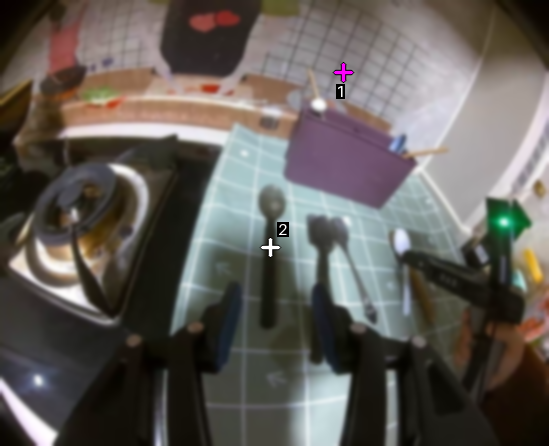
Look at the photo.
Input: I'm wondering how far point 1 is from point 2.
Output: Approx. 33.1 cm.
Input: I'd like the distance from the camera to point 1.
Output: Approx. 28.2 cm.
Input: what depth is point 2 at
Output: Approx. 21.7 cm.
